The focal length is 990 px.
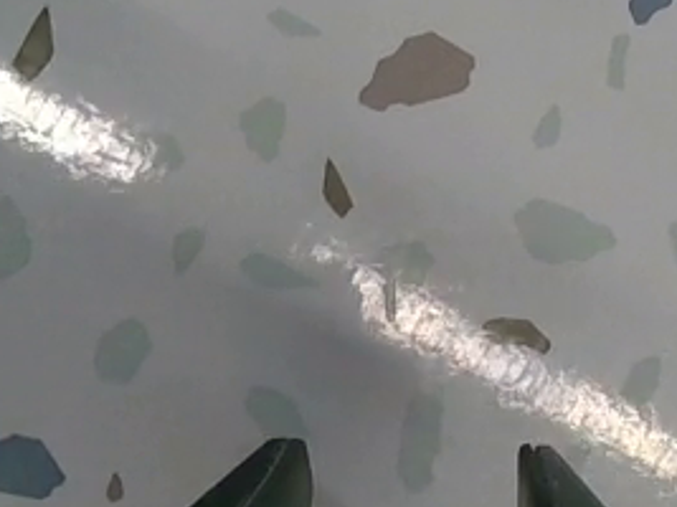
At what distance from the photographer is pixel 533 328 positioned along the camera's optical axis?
193mm

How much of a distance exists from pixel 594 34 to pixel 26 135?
107 mm

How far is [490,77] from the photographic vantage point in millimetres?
190

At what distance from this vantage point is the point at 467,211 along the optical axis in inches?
7.50

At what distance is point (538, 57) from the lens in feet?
0.627

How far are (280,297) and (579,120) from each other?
0.223ft

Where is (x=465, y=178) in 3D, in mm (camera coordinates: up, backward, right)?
(14, -190, 25)

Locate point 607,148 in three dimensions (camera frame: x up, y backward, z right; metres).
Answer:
(0.021, -0.193, 0.054)

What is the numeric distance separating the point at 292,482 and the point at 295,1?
0.308ft

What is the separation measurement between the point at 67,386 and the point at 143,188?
38 mm

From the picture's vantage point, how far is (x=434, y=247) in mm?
190

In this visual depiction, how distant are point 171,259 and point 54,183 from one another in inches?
0.94

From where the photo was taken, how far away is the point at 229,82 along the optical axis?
0.185 meters

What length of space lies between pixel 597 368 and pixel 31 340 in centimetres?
10.7

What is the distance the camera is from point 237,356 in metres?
0.187

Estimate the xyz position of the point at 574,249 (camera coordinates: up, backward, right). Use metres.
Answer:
(0.001, -0.193, 0.047)

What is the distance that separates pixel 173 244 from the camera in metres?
0.185

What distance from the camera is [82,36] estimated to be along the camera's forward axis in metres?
0.183
